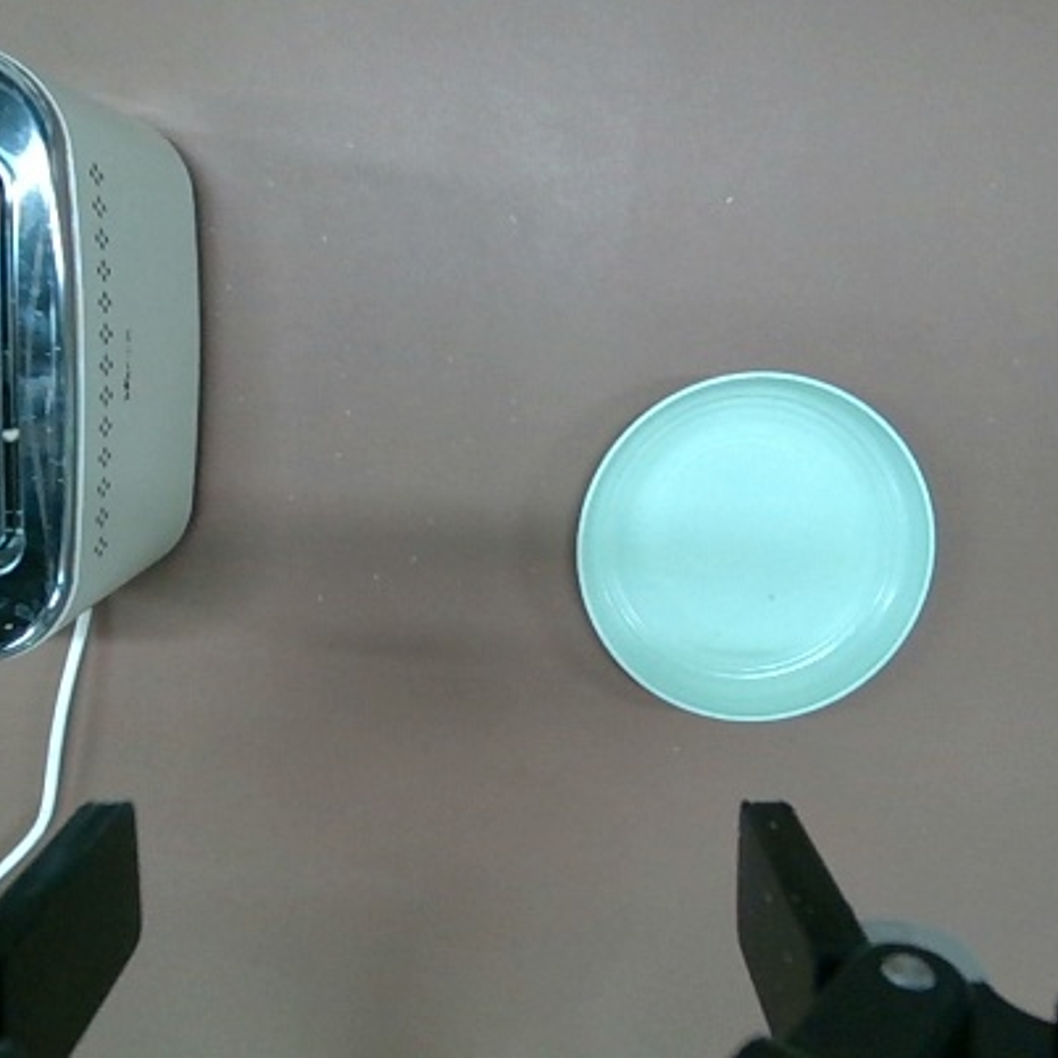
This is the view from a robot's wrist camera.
the plate at (756, 525)_width	19.9 cm.
nearer to lens (the toaster / the plate at (756, 525))	The toaster.
